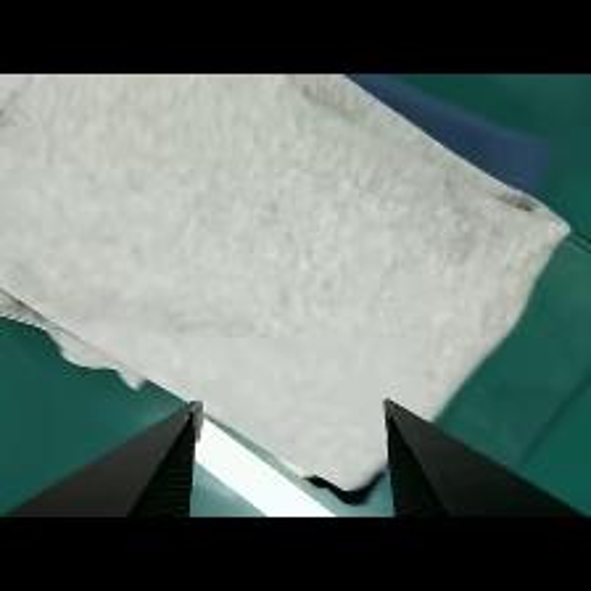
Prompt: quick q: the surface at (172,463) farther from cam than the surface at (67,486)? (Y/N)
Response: Y

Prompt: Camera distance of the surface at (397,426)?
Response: Its depth is about 14.6 cm.

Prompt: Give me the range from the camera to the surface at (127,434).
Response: The camera is 44.2 cm from the surface at (127,434).

